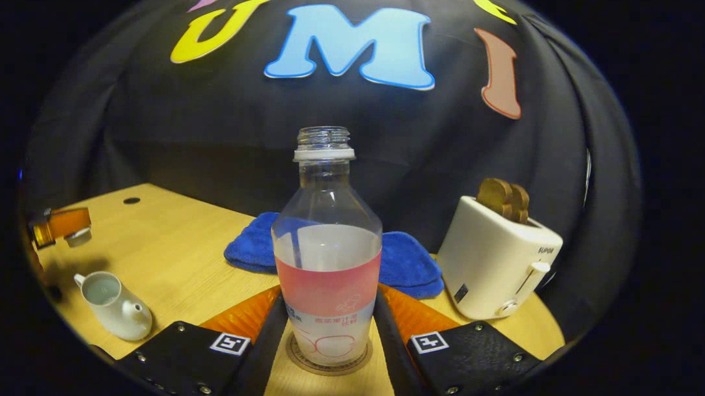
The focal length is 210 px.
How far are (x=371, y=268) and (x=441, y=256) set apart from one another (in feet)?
1.069

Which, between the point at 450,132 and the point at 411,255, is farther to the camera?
the point at 450,132

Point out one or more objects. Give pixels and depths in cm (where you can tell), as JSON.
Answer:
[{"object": "round coaster", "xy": [327, 364]}, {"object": "white toaster", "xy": [497, 262], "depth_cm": 19.5}, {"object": "clear water bottle", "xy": [327, 265]}, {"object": "small teapot lid", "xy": [79, 238]}]

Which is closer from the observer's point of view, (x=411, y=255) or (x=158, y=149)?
(x=411, y=255)

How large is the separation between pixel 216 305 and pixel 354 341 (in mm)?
184

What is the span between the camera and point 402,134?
380 mm

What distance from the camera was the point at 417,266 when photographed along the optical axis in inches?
11.53

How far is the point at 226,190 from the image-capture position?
16.75 inches

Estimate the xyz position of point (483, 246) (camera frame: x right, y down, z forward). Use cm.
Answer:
(18.1, 7.2, 23.2)

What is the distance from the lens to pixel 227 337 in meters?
0.055

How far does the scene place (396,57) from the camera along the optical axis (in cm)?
33.9

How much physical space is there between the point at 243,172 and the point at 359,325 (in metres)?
0.423

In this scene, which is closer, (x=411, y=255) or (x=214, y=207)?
(x=411, y=255)

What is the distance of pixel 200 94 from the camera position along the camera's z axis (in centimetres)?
34.6

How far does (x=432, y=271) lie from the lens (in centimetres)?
27.7

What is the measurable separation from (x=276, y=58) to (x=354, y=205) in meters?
0.457

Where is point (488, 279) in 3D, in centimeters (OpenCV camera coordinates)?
(17.6, 11.4, 20.0)

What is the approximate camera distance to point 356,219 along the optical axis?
3.48 inches
